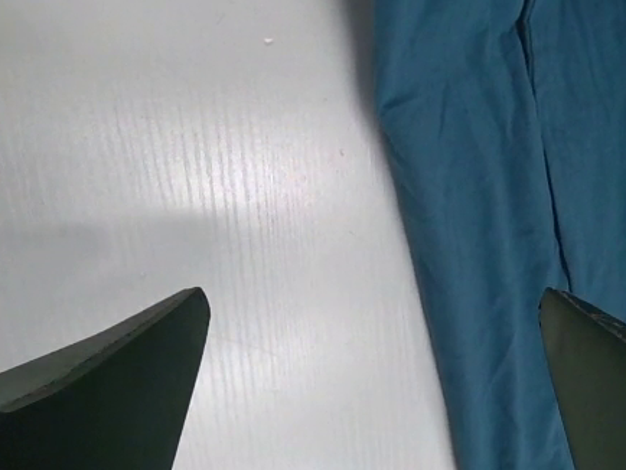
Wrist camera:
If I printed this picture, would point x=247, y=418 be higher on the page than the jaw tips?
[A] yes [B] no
B

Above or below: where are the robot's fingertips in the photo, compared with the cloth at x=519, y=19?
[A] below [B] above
A

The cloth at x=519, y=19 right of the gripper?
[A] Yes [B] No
A

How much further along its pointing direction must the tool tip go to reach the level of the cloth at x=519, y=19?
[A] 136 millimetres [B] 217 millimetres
B

